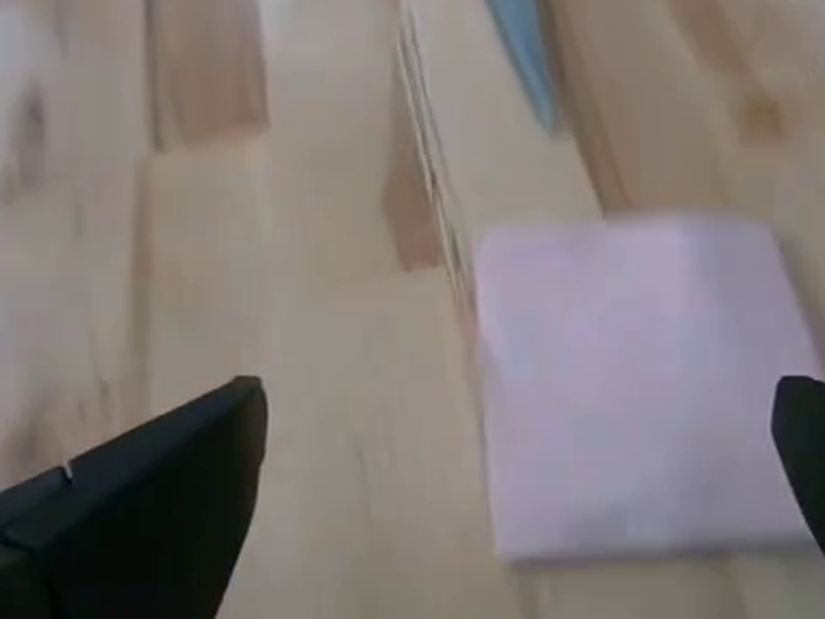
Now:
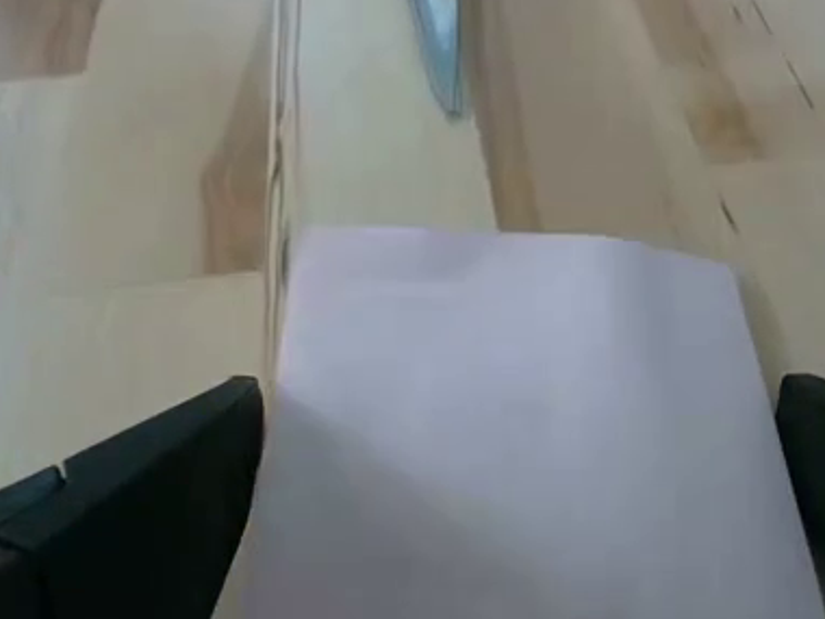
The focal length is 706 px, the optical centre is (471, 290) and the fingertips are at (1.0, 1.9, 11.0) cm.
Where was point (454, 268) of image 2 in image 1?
[584, 251]
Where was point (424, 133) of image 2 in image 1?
[535, 149]
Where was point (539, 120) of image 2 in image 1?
[618, 128]
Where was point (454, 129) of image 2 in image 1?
[557, 142]
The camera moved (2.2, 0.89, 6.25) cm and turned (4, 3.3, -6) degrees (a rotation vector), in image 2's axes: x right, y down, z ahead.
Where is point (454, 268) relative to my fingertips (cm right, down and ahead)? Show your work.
In image 1: (584, 251)
Lens distortion: small
With the camera's turn undone = (584, 251) rotated by (-4, -3.3, 6) degrees = (543, 310)
Disparity in x = 543 - 454 = 89 px
Pixels from centre = 543 - 471 = 72 px
Depth = (focal length · move right - pixels from centre · move ahead) / disparity = (706 · 2.2 - 72 · 6.25) / 89 = (1553.2 - 450) / 89 = 1103.2 / 89 = 12.4 cm
Right of the camera = (x - centre x) · depth / focal length = (454 - 471) · 12.4 / 706 = -0.3 cm
Down from the camera = (y - centre y) · depth / focal length = (268 - 290) · 12.4 / 706 = -0.4 cm
Offset = (right, down, depth) - fingertips = (-0.3, -0.4, 12.4) - (1.0, 1.9, 11.0) = (-1.3, -2.3, 1.4) cm
Between the fingers? no
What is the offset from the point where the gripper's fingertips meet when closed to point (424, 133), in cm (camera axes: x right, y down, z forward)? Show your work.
In image 1: (535, 149)
Lens distortion: small
With the camera's turn undone = (535, 149) rotated by (-4, -3.3, 6) degrees = (505, 205)
Disparity in x = 505 - 424 = 81 px
Pixels from centre = 505 - 471 = 34 px
Depth = (focal length · move right - pixels from centre · move ahead) / disparity = (706 · 2.2 - 34 · 6.25) / 81 = (1553.2 - 212.5) / 81 = 1340.7 / 81 = 16.6 cm
Right of the camera = (x - centre x) · depth / focal length = (424 - 471) · 16.6 / 706 = -1.1 cm
Down from the camera = (y - centre y) · depth / focal length = (133 - 290) · 16.6 / 706 = -3.7 cm
Offset = (right, down, depth) - fingertips = (-1.1, -3.7, 16.6) - (1.0, 1.9, 11.0) = (-2.1, -5.6, 5.6) cm
Between the fingers? no
